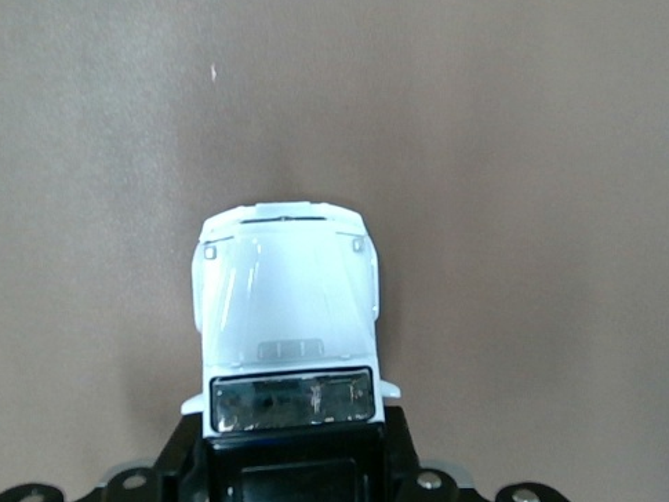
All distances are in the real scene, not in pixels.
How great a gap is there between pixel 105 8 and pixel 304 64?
6.0 centimetres

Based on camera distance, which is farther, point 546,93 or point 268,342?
point 546,93

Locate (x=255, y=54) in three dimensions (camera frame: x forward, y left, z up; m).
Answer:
(0.157, 0.024, 0.059)

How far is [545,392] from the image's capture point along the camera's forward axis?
0.178 metres

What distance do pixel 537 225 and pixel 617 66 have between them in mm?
56

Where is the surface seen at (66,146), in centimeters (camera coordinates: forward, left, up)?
(15.5, 7.9, 3.1)

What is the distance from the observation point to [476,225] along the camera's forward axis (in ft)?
0.550

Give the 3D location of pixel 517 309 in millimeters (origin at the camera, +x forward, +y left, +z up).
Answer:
(174, -59, -19)

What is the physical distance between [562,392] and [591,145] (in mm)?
81

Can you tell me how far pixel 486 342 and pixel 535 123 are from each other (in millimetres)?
71

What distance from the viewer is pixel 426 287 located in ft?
0.554

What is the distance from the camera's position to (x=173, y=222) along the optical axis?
0.158 metres

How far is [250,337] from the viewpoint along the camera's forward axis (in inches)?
5.07

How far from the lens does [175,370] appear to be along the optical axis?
165mm

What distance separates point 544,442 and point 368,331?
8.7cm

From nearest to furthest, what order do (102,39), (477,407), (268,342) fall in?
(268,342) → (102,39) → (477,407)

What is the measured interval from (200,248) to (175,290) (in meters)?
0.027

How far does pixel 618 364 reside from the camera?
0.181 metres

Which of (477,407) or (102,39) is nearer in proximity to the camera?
(102,39)

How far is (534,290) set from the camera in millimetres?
173

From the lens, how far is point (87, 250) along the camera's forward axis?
157mm

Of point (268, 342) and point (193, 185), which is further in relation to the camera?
point (193, 185)

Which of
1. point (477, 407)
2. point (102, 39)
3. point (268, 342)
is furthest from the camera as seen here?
point (477, 407)
